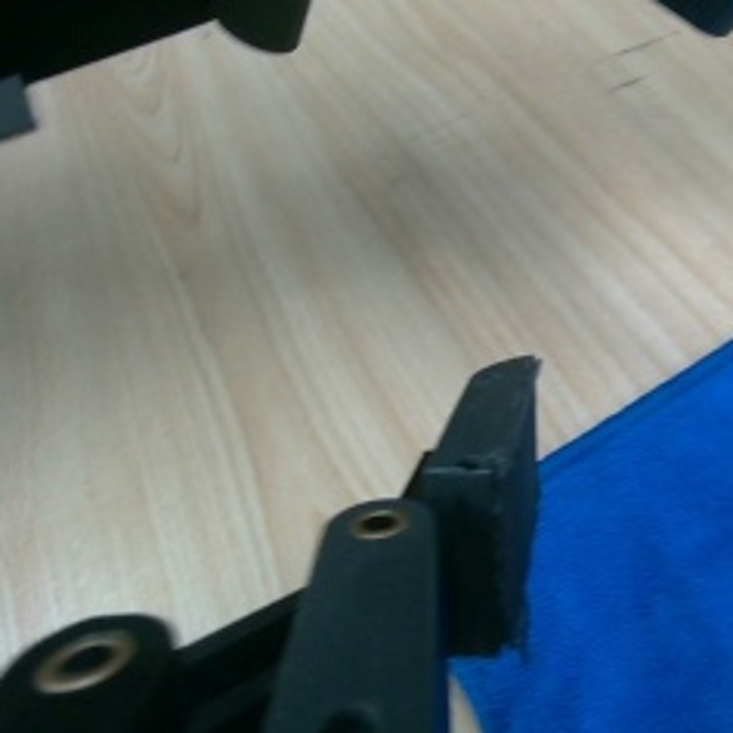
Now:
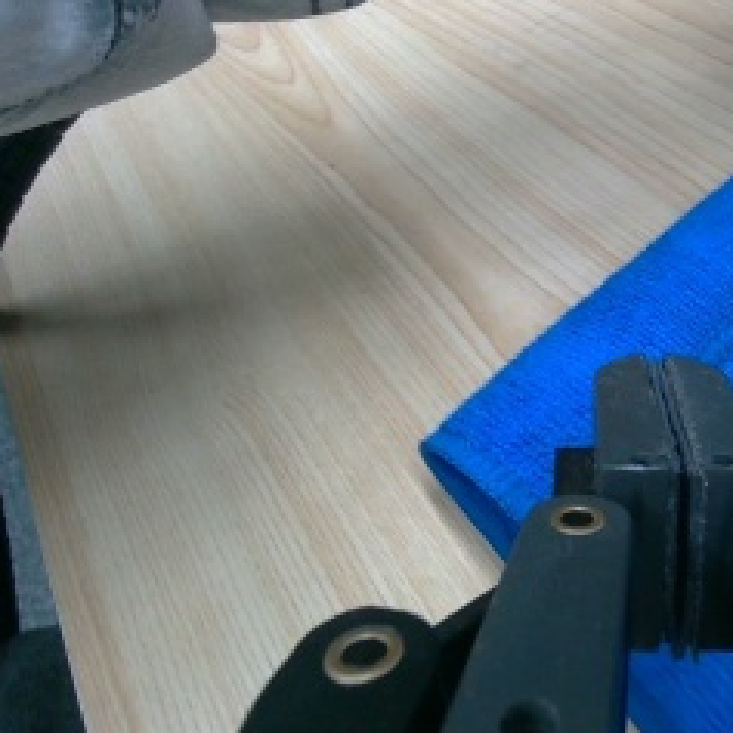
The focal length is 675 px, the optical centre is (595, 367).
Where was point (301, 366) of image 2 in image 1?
[84, 516]
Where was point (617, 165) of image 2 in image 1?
[448, 325]
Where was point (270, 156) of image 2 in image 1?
[128, 250]
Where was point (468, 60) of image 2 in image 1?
[349, 164]
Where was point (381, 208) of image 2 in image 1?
[213, 337]
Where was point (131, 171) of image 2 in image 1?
out of view
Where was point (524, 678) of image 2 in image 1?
on the gripper
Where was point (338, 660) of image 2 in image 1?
on the gripper
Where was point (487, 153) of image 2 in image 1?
[331, 286]
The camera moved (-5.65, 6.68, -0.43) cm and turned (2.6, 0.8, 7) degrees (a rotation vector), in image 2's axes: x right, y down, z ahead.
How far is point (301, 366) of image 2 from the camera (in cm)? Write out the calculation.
In image 1: (84, 516)
Lens distortion: small
Without the rotation = (84, 516) rotated by (-2.6, -0.8, -7) degrees = (87, 614)
Parallax in y = 614 − 366 = 248 px
Pixels from centre = 614 − 367 = 247 px
Depth = (focal length × move down − pixels from centre × move ahead) / parallax = (675 × 6.68 − 247 × (-0.43)) / 248 = (4509 − (-106.21)) / 248 = 4615.21 / 248 = 18.6 cm
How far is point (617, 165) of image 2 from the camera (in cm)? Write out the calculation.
In image 1: (448, 325)
Lens distortion: small
Without the rotation = (448, 325) rotated by (-2.6, -0.8, -7) degrees = (436, 374)
Parallax in y = 374 − 165 = 209 px
Pixels from centre = 374 − 367 = 7 px
Depth = (focal length × move down − pixels from centre × move ahead) / parallax = (675 × 6.68 − 7 × (-0.43)) / 209 = (4509 − (-3.01)) / 209 = 4512.01 / 209 = 21.6 cm
